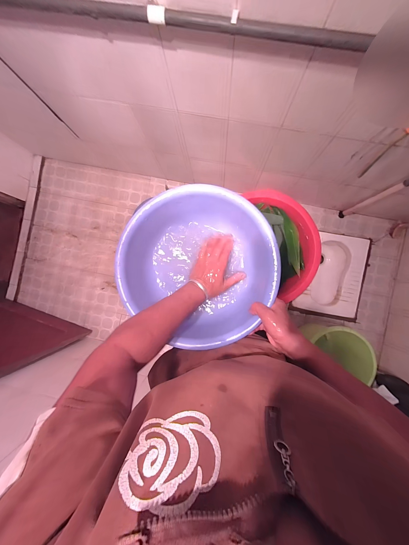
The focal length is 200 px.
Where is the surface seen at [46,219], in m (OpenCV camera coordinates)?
(-1.164, -0.390, 1.459)

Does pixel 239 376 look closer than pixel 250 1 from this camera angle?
Yes

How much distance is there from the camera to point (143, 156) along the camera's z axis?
49.26 inches

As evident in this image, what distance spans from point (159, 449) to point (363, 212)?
1.518 metres

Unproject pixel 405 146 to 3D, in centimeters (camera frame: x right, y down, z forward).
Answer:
(70.7, -44.3, 69.7)

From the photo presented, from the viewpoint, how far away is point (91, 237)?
4.683 feet

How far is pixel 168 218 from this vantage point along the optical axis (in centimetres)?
49.3

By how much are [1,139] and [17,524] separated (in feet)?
6.179

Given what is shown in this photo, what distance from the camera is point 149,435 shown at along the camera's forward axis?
0.164 meters

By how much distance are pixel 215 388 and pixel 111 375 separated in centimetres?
12.8

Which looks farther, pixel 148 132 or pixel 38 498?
pixel 148 132

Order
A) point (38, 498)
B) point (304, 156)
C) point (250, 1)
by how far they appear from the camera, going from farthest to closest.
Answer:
point (304, 156) → point (250, 1) → point (38, 498)

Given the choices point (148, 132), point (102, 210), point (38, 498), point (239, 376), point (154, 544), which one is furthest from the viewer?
point (102, 210)

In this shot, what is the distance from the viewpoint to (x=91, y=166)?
1.350 m

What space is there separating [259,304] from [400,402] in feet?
4.047

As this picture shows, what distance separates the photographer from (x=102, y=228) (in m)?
1.443

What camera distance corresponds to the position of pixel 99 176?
1.363 m

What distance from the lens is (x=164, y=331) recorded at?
13.38 inches

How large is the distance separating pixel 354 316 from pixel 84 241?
1889 millimetres

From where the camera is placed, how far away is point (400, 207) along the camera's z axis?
1077 mm

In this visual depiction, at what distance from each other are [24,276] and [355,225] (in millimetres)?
2293

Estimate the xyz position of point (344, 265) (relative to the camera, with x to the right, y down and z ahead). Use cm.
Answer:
(91.4, -4.9, 129.8)
